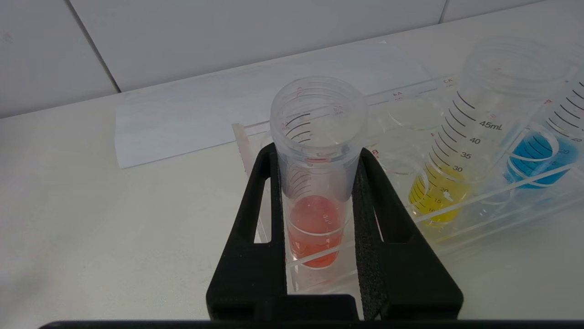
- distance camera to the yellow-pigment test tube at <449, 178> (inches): 6
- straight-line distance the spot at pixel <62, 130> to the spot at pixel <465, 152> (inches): 13
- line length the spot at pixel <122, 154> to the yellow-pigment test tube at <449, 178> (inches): 10
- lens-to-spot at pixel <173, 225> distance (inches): 8
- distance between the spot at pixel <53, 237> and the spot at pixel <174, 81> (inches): 7
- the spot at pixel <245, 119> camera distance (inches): 11
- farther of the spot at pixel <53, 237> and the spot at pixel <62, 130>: spot at pixel <62, 130>
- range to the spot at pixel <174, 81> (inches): 12
